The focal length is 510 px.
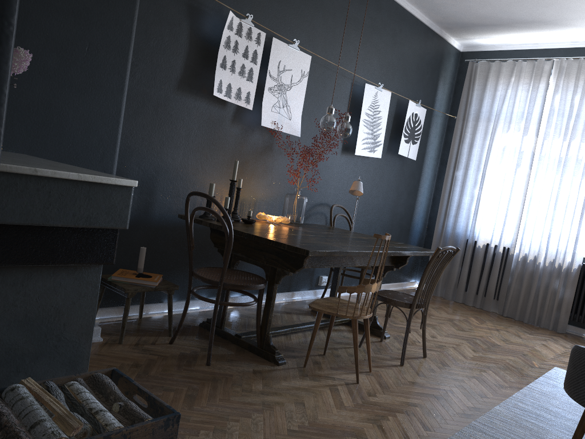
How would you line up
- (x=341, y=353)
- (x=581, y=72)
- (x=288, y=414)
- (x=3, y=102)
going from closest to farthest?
(x=3, y=102) < (x=288, y=414) < (x=341, y=353) < (x=581, y=72)

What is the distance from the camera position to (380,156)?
5.07 meters

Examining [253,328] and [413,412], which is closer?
[413,412]

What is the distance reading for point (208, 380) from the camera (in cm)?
256

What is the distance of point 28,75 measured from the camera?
2.34 meters

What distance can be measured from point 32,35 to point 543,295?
200 inches

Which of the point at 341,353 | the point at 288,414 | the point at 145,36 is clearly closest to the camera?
the point at 288,414

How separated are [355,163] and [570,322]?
9.22ft

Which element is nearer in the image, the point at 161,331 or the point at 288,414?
the point at 288,414

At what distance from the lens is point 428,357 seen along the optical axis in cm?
357

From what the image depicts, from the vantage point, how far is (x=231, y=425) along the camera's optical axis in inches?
84.5

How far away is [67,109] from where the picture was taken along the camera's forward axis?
8.18 ft

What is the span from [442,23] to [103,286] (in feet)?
14.7

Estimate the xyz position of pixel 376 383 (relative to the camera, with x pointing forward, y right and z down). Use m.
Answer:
(2.90, 0.48, 0.90)

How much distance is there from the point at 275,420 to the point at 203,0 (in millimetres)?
2613

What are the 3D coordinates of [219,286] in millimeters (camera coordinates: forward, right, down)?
(2760, -400, 322)

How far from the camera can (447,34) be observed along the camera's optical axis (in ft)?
18.9

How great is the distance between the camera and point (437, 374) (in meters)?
3.24

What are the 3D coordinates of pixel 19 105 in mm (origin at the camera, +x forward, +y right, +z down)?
(2329, -1257, -561)

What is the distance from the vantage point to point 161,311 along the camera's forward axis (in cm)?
350

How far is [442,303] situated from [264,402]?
3692 millimetres

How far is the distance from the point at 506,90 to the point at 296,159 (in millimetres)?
2858
